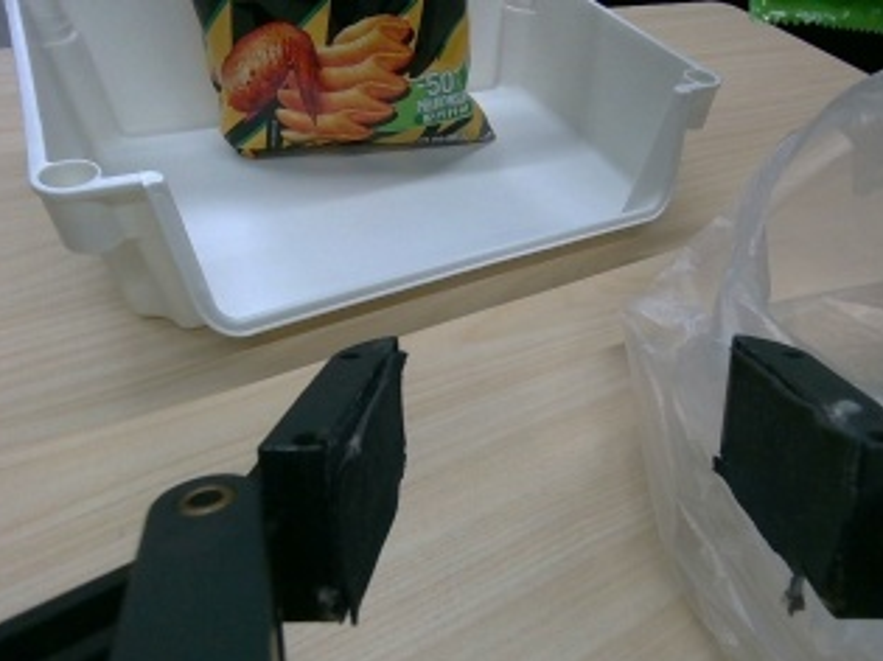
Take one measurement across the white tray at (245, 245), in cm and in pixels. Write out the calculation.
True span: about 26.4 cm
Opposite edges: (29, 168), (674, 168)
Apparent span = 674 - 29 = 645 px
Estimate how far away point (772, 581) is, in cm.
18.1
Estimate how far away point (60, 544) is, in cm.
18.7
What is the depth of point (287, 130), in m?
0.32
